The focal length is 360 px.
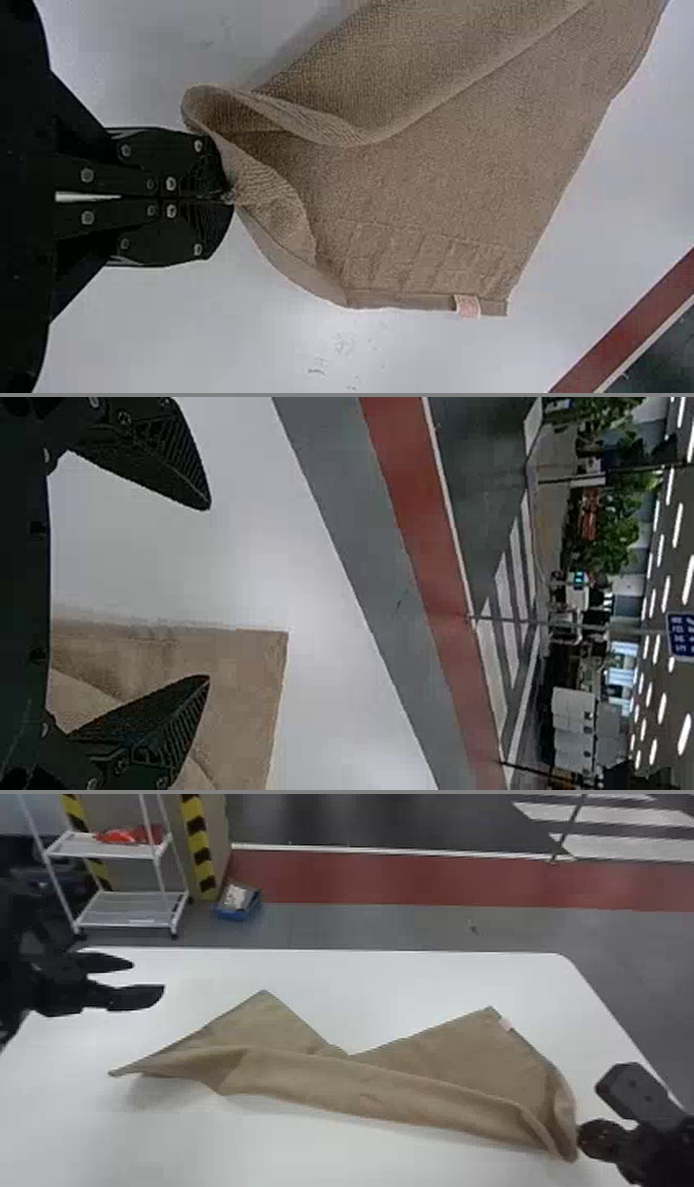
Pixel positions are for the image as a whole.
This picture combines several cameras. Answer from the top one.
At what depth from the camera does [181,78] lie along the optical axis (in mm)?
233

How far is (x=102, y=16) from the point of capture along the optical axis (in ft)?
0.716

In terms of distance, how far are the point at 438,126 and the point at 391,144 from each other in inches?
1.69

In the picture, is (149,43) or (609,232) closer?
(149,43)

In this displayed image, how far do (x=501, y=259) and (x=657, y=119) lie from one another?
0.201 meters

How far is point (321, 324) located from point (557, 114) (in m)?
0.280

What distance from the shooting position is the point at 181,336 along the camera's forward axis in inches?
10.37

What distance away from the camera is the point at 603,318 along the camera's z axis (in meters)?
0.434

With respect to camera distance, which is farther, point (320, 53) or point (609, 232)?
point (609, 232)

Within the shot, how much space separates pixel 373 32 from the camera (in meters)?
0.252

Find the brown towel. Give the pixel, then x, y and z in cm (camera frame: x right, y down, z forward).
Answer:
[440, 179], at (7.2, -1.3, 28.8)

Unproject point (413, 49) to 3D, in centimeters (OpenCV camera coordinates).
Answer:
(4.5, -10.7, 26.2)

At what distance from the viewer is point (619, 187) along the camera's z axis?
0.356 m

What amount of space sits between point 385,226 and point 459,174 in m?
0.076

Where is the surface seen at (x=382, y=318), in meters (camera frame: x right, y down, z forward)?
(0.027, 0.111, 0.319)

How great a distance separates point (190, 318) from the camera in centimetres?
26.1

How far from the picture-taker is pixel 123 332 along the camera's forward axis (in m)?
0.248

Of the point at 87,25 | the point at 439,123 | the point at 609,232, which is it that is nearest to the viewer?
the point at 87,25
